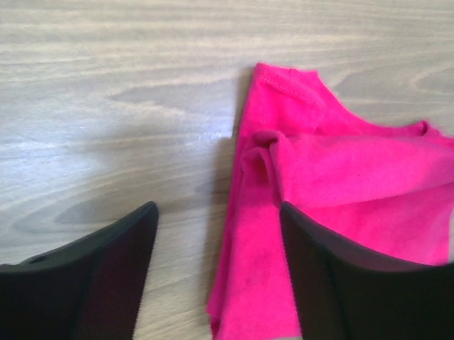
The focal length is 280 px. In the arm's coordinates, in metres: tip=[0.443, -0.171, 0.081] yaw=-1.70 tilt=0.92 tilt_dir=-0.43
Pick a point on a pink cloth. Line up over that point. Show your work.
Pink cloth: pixel (376, 183)
Where the gripper would land: (190, 193)
Offset right in the image ≈ 0.141 m
Offset up in the image ≈ 0.005 m
Image right, in the arm's axes = (cos(yaw), sin(yaw)) = (cos(-1.70), sin(-1.70)) = (-0.129, -0.992)
Image up, in the arm's axes = (-sin(yaw), cos(yaw)) = (0.992, -0.129)
Move = offset right × image right + offset up × image up = 0.141 × (-0.129, -0.992) + 0.005 × (0.992, -0.129) = (-0.013, -0.141) m
New position = tip + move = (0.443, -0.171) + (-0.013, -0.141) = (0.430, -0.312) m
Distance to move = √((-0.013)² + (-0.141)²) = 0.142 m
Lined up to begin with (within 0.02 m)? 0.142 ≥ 0.02, so no
